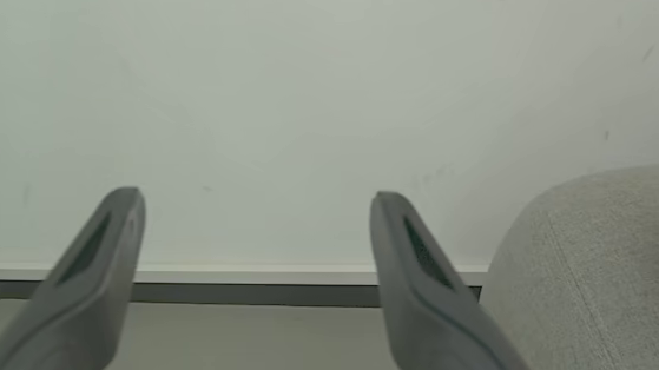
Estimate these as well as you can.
In the actual world, point (499,0) is how far from point (641,80) (cm)?
=> 18.0 cm.
Depth to point (499,0), please. Use cm.
=> 61.8 cm.
Which has more distance from the camera: point (651,196) or point (641,80)?
=> Point (641,80).
Taking depth into account, what's the distance between point (226,134) and point (290,33) (cm)?
=> 15.6 cm.
Roughly how far is point (536,77) from point (651,196) in the actual scene (cm)?
=> 27.7 cm.
What's the depth of point (255,81) in this frame (cm)?
=> 68.1 cm.
Can you tell how far point (290,33) is from the camera (cm)?
=> 64.9 cm.
